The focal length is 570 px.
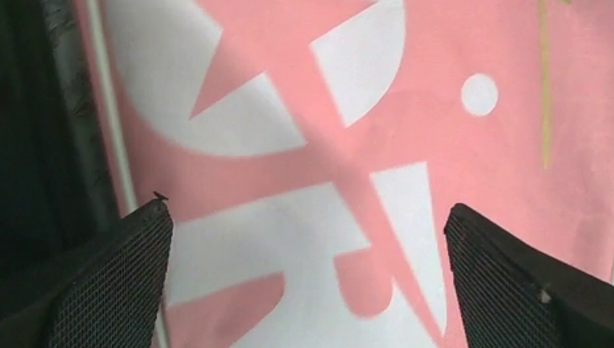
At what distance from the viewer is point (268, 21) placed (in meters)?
0.190

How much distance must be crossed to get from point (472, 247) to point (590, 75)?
0.130 m

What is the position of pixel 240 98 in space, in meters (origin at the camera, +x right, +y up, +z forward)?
(-0.022, 0.026, 0.192)

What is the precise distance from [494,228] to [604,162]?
12.9cm

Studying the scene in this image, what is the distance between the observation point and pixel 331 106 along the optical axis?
0.201 m

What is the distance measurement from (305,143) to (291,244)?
0.121 feet

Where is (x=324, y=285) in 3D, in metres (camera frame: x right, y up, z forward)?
(0.007, -0.041, 0.211)

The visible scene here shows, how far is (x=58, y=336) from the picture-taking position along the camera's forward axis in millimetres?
86

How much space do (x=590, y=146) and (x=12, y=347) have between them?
214mm

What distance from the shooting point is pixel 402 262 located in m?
0.216

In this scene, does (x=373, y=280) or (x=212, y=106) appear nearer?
(x=212, y=106)

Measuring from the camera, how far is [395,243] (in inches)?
8.44

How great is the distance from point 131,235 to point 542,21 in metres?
0.172

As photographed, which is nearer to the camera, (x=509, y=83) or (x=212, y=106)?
(x=212, y=106)

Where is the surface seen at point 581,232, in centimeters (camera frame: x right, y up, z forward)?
(11.0, -2.3, 22.5)

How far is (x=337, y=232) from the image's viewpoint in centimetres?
20.9

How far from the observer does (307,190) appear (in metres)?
0.204

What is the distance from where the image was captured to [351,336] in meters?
0.214

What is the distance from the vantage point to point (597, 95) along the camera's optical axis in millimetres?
219

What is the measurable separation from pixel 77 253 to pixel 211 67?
95 mm
